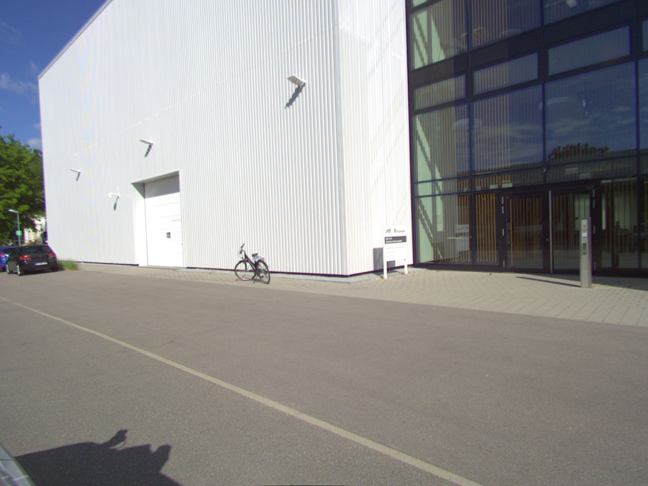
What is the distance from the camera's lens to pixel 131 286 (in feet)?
43.8

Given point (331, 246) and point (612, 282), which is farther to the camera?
point (331, 246)

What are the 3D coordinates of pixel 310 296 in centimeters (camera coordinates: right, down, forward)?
(-32, 121, 939)

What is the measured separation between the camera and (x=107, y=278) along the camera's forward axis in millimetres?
16995

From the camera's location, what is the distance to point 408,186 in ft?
47.5

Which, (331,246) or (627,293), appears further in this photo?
(331,246)

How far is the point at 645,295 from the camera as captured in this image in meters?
7.90

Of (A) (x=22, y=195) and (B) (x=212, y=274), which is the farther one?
(A) (x=22, y=195)

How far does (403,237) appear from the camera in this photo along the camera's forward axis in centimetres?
1261

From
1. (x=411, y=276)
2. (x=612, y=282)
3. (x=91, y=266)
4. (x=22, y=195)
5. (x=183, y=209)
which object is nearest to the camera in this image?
(x=612, y=282)

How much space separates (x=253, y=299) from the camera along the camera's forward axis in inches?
374

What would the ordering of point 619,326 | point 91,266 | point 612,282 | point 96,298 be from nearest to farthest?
point 619,326, point 612,282, point 96,298, point 91,266

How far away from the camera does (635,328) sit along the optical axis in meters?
5.70

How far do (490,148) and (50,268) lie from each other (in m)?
21.0

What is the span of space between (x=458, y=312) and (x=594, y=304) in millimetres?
2412

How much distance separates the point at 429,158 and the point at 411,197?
2.10 meters

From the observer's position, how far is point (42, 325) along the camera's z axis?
7678 millimetres

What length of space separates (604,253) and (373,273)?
618 cm

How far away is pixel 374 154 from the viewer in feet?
42.3

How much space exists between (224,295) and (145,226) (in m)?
13.5

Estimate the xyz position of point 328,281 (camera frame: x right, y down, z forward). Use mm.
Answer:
(132, 1072, 11691)

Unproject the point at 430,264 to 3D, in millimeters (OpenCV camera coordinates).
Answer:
(3677, 723, 14181)

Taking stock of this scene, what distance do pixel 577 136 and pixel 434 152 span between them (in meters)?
4.07
